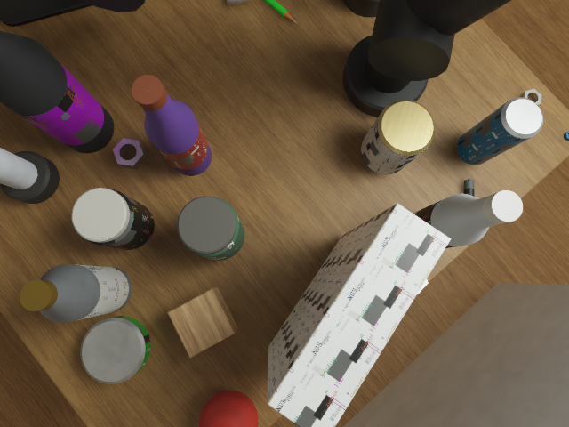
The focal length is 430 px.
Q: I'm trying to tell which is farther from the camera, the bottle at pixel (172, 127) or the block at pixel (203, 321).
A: block
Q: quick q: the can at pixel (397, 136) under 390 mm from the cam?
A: no
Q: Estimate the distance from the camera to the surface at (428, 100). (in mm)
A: 664
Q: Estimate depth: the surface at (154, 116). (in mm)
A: 439
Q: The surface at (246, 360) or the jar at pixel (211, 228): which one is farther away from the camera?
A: surface at (246, 360)
